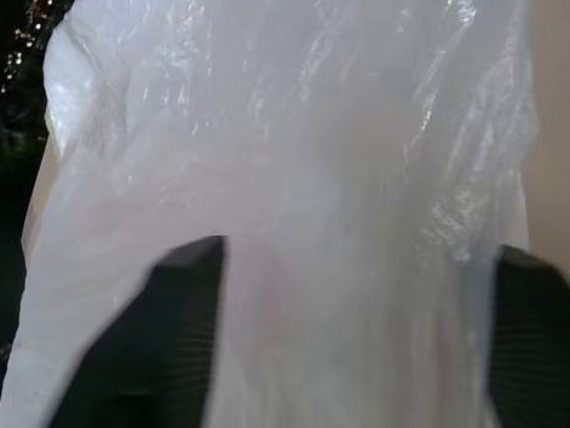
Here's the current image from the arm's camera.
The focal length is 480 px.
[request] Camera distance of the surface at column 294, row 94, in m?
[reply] The depth of the surface at column 294, row 94 is 0.130 m.
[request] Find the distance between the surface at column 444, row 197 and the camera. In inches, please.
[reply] From the viewpoint of this photo, the surface at column 444, row 197 is 3.9 in away.
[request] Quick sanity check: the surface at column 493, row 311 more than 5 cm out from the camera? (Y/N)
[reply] Y
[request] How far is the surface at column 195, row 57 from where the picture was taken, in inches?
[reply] From the viewpoint of this photo, the surface at column 195, row 57 is 6.1 in away.
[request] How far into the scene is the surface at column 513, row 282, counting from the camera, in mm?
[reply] The distance between the lens and the surface at column 513, row 282 is 81 mm.
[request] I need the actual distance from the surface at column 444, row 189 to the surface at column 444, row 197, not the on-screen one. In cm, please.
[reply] The real-world distance between the surface at column 444, row 189 and the surface at column 444, row 197 is approximately 0.2 cm.
